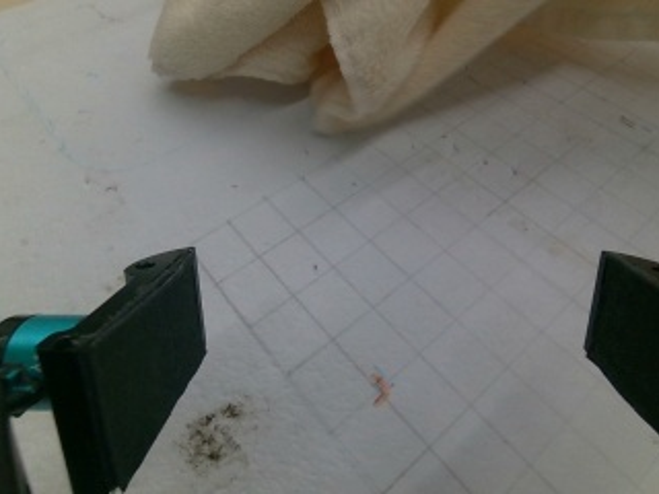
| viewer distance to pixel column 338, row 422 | 5.7 inches |
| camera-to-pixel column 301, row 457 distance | 5.5 inches |
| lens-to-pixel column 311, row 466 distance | 5.4 inches |
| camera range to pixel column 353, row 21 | 7.4 inches |
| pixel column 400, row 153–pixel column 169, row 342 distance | 6.2 inches |
